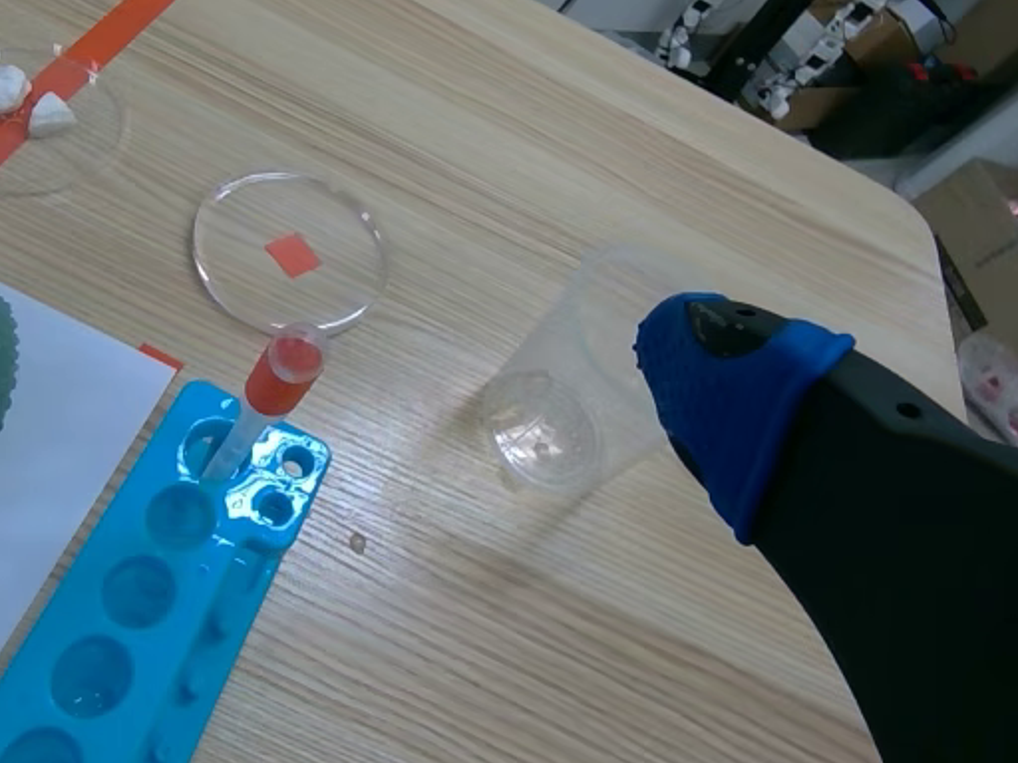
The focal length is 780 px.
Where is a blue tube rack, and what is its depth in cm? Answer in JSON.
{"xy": [150, 620], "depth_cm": 20.3}
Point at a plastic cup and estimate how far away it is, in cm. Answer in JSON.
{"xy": [561, 402], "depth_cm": 30.5}
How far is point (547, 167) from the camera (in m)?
0.45
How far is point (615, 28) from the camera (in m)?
1.73
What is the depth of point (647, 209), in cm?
46.2
